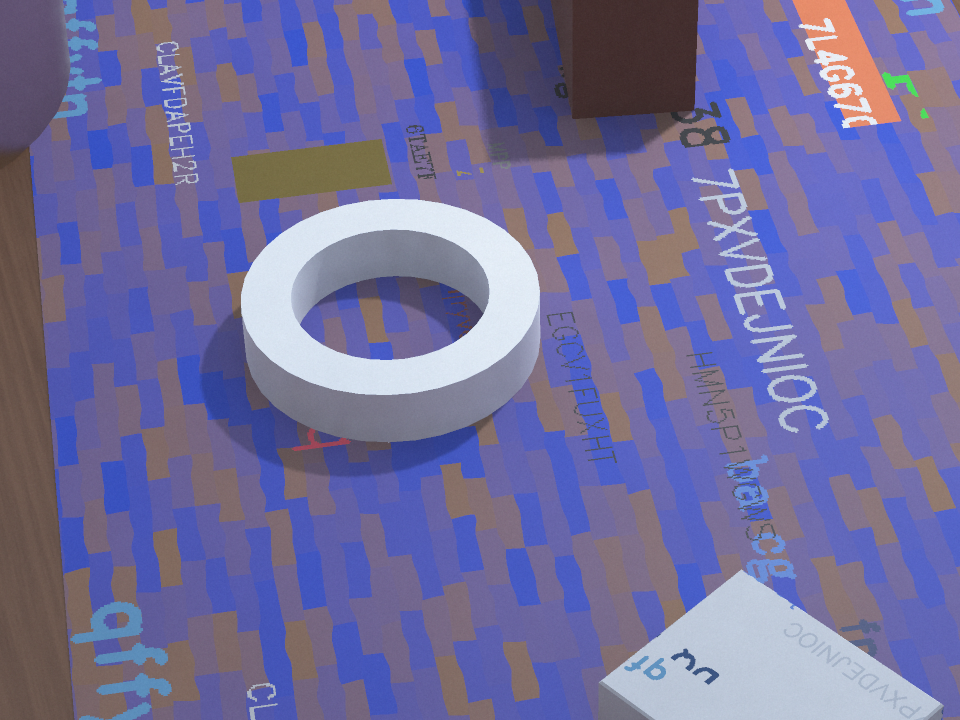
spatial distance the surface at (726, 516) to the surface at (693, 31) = 9.6 inches
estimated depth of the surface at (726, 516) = 39.2 inches
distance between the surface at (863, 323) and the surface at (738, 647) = 8.0 inches
